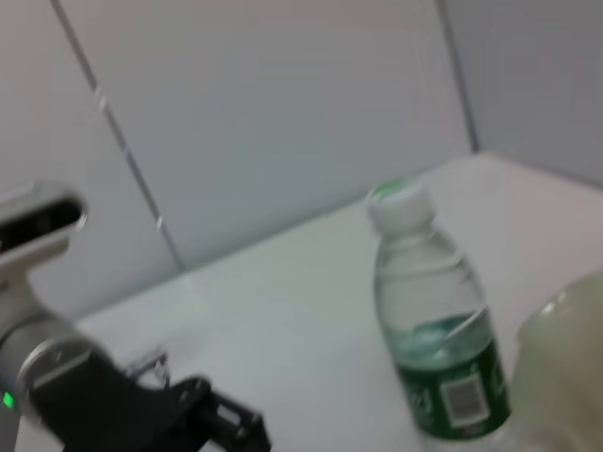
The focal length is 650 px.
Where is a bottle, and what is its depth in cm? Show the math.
Pixel: (440, 337)
Edges: (386, 344), (487, 309)
Size in pixels = √((487 − 386)² + (344 − 309)²) = 107 px
Real size ≈ 5.6 cm
Distance from the camera = focal length × real size ÷ size in pixels = 650 × 5.6 ÷ 107 = 34.0 cm
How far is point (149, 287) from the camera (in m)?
0.83
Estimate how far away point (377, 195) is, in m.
0.34
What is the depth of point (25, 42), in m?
0.69
